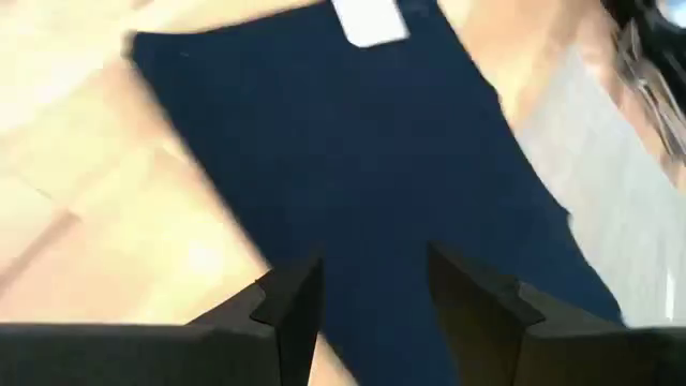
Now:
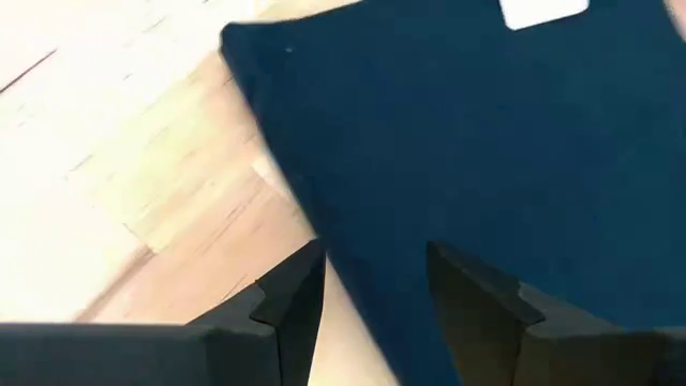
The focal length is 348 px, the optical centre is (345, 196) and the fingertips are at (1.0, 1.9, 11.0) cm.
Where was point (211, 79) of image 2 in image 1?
[118, 76]
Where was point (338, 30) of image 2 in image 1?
[226, 43]
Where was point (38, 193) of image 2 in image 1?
out of view
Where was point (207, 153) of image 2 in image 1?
[118, 135]
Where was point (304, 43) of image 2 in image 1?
[201, 52]
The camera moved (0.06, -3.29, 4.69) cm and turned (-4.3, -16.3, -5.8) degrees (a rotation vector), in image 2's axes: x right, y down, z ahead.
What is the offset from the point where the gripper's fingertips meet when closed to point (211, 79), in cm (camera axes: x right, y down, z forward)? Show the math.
Same point in image 1: (118, 76)
Lens distortion: small
Without the rotation = (118, 76) rotated by (4.3, 16.3, 5.8) degrees = (248, 47)
Parallax in x = 248 - 211 = 37 px
Pixels from centre = 248 - 345 = -97 px
Depth = (focal length * move right - pixels from centre * move ahead) / parallax = (348 * 0.06 - (-97) * 4.69) / 37 = (20.88 - (-454.93)) / 37 = 475.81 / 37 = 12.9 cm
Right of the camera = (x - centre x) * depth / focal length = (211 - 345) * 12.9 / 348 = -5.0 cm
Down from the camera = (y - centre y) * depth / focal length = (79 - 196) * 12.9 / 348 = -4.3 cm
From the fingertips = (right, down, depth) - fingertips = (-5.0, -4.3, 12.9) - (1.0, 1.9, 11.0) = (-6.0, -6.2, 1.9) cm
Between the fingers? no
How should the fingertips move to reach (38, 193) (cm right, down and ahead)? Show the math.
Same point in image 1: out of view, so can't triangulate
Depth by eye ~ 11.8 cm
Right of the camera ~ -10.6 cm
Down from the camera ~ -0.1 cm
From the fingertips = (right, down, depth) - fingertips = (-10.6, -0.1, 11.8) - (1.0, 1.9, 11.0) = (-11.6, -2.0, 0.8) cm
Between the fingers? no
